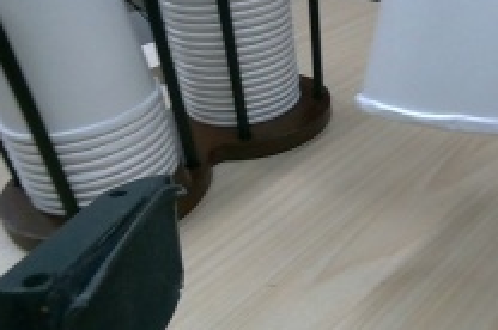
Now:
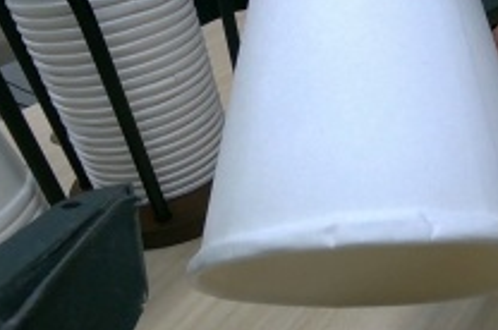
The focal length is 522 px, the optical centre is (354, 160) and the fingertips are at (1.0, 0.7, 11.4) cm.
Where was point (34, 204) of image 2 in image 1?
[160, 105]
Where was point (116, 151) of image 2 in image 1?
[217, 79]
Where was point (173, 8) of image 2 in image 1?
out of view
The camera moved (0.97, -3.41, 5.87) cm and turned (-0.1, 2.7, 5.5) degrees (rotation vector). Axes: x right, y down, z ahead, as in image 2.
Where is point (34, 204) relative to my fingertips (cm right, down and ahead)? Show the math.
Match in image 1: (160, 105)
Lens distortion: small
With the camera's turn undone = (160, 105) rotated by (0.1, -2.7, -5.5) degrees = (127, 123)
Shift in x = 127 - 34 = 93 px
Pixels from centre = 127 - 354 = -227 px
Depth = (focal length · move right - pixels from centre · move ahead) / shift = (522 · 0.97 - (-227) · 5.87) / 93 = (506.34 - (-1332.49)) / 93 = 1838.83 / 93 = 19.8 cm
Right of the camera ≈ -12.3 cm
Down from the camera ≈ 1.7 cm
From the fingertips = (right, down, depth) - fingertips = (-12.3, 1.7, 19.8) - (1.0, 0.7, 11.4) = (-13.3, 1.0, 8.4) cm
Would the fingertips close on that exact spot? no
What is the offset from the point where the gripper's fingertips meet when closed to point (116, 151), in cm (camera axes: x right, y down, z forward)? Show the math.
Match in image 1: (217, 79)
Lens distortion: small
With the camera's turn undone = (217, 79) rotated by (0.1, -2.7, -5.5) degrees = (183, 92)
Shift in x = 183 - 116 = 67 px
Pixels from centre = 183 - 354 = -171 px
Depth = (focal length · move right - pixels from centre · move ahead) / shift = (522 · 0.97 - (-171) · 5.87) / 67 = (506.34 - (-1003.77)) / 67 = 1510.11 / 67 = 22.5 cm
Right of the camera = (x - centre x) · depth / focal length = (116 - 354) · 22.5 / 522 = -10.3 cm
Down from the camera = (y - centre y) · depth / focal length = (151 - 160) · 22.5 / 522 = -0.4 cm
From the fingertips = (right, down, depth) - fingertips = (-10.3, -0.4, 22.5) - (1.0, 0.7, 11.4) = (-11.3, -1.1, 11.1) cm
Would the fingertips close on that exact spot? no
